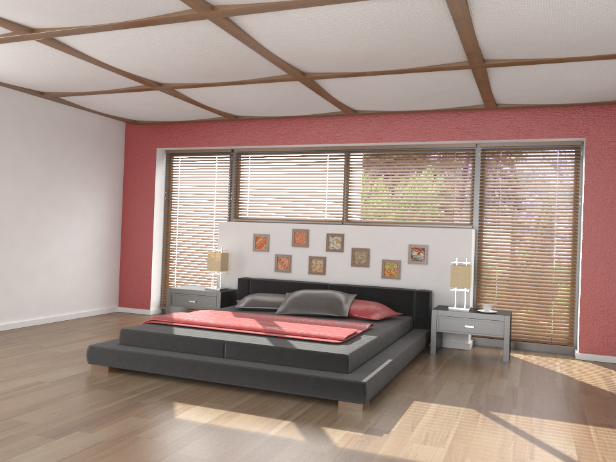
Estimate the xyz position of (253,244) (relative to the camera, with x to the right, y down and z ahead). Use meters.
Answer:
(-0.63, 0.16, 6.54)

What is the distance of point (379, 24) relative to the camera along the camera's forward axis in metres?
3.36

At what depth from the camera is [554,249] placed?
5625mm

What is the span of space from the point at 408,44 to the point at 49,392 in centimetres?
323

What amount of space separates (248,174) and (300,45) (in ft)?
10.6

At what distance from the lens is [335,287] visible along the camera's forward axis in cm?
597

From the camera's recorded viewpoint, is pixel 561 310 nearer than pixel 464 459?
No

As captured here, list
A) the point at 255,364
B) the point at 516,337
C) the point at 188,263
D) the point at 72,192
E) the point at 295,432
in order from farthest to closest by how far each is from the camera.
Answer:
the point at 188,263 > the point at 72,192 > the point at 516,337 > the point at 255,364 > the point at 295,432

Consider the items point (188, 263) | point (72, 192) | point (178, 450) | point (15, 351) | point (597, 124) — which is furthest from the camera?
point (188, 263)

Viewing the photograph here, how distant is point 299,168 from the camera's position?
6654 mm

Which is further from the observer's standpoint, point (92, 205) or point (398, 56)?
point (92, 205)

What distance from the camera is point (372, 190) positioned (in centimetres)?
638

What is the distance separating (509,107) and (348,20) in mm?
2654

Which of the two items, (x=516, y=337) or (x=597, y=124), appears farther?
(x=516, y=337)

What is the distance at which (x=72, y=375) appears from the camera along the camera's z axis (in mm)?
4141

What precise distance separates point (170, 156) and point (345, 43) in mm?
4184

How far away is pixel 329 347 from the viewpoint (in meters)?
3.94

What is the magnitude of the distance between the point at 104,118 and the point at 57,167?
3.23ft

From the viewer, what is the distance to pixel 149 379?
4.11 meters

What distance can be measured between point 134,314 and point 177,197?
1567 millimetres

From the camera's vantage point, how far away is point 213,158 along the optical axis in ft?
23.5

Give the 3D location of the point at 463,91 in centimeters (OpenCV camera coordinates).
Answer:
(133, -119, 483)

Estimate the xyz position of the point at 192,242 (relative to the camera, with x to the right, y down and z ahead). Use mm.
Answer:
(-1446, 141, 7166)
